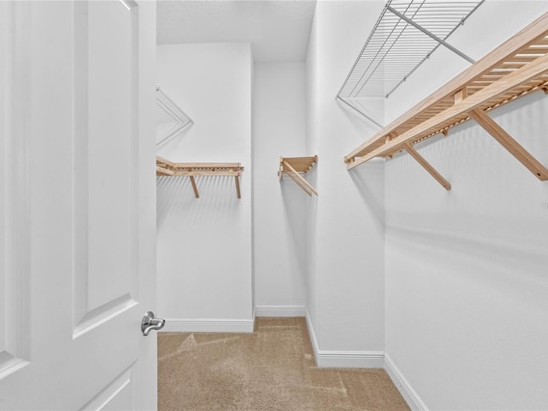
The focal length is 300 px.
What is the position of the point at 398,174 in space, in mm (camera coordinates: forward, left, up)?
(1814, -755, 190)

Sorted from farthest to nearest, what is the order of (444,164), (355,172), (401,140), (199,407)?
(355,172), (199,407), (444,164), (401,140)

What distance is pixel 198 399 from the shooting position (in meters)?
1.73

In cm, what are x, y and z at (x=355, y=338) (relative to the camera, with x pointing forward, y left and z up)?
(207, -56, -92)

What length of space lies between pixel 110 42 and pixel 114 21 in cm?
6

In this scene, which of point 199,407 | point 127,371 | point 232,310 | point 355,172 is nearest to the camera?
point 127,371

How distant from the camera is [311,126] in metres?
2.57

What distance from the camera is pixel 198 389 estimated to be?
1830 millimetres

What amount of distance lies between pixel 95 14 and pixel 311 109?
2.12 metres

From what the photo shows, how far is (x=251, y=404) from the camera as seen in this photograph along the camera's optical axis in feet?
5.55

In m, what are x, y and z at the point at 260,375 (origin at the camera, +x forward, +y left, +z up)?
(1.98, 0.09, -1.14)

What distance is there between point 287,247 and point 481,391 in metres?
2.10

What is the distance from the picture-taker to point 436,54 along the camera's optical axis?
1424 mm

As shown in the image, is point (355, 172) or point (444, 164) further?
point (355, 172)

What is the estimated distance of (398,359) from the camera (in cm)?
183

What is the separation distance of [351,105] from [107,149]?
69.8 inches

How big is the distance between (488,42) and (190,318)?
277 centimetres

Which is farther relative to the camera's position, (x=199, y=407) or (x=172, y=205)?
(x=172, y=205)

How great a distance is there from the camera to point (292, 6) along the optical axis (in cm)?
232

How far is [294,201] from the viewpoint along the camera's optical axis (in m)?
3.07

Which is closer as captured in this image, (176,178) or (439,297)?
(439,297)

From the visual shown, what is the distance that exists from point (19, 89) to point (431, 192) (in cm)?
150

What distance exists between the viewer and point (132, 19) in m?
0.79
